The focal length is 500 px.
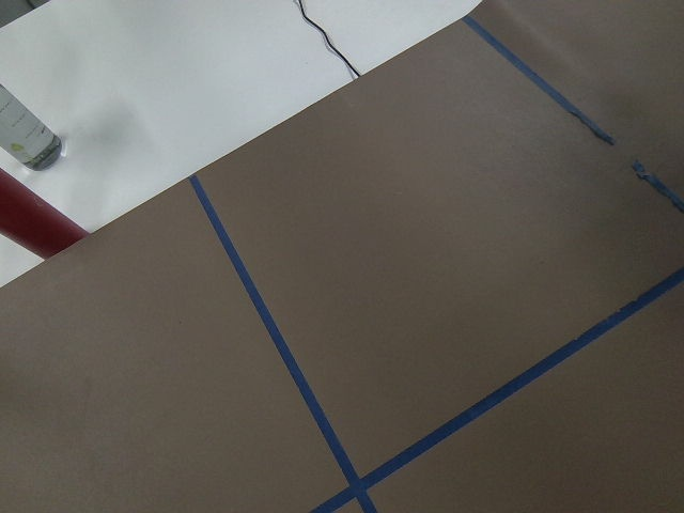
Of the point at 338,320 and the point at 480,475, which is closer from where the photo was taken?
the point at 480,475

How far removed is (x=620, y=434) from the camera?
41.1 centimetres

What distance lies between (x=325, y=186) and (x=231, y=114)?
303mm

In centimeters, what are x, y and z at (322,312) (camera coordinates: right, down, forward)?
(-2.1, 5.4, 50.5)

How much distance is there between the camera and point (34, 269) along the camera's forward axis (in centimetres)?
59.2

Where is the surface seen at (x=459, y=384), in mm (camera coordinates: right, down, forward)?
(106, 113, 451)

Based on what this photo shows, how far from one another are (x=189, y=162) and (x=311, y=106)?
242 mm

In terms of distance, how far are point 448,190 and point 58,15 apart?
0.910m

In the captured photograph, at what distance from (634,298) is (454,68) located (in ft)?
1.097

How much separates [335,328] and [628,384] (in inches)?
10.44

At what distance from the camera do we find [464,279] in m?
0.492

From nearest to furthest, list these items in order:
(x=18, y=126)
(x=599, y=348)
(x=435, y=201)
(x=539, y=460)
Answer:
1. (x=539, y=460)
2. (x=599, y=348)
3. (x=435, y=201)
4. (x=18, y=126)

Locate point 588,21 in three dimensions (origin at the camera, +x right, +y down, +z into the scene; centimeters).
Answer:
(29.7, -28.7, 59.8)

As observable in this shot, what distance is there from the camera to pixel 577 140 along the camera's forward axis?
21.01 inches

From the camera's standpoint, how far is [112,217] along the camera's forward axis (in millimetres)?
745

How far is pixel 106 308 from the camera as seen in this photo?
1.811ft

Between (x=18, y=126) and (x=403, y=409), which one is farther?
(x=18, y=126)

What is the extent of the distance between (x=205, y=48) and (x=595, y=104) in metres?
0.634

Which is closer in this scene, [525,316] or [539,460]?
[539,460]

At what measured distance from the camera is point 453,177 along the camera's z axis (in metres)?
0.543

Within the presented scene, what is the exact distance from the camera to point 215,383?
493mm

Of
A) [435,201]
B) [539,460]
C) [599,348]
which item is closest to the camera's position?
[539,460]

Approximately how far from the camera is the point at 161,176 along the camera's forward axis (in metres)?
0.759
